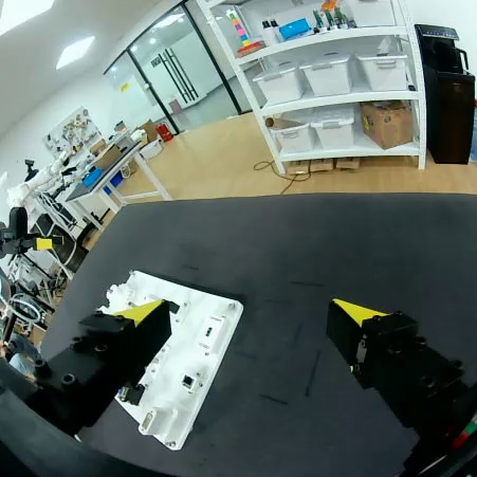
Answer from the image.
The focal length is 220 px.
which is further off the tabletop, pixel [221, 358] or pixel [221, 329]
pixel [221, 329]

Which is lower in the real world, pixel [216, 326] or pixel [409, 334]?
pixel [216, 326]

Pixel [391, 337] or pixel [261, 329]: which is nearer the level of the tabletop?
pixel [261, 329]

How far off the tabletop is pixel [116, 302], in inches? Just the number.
1.0

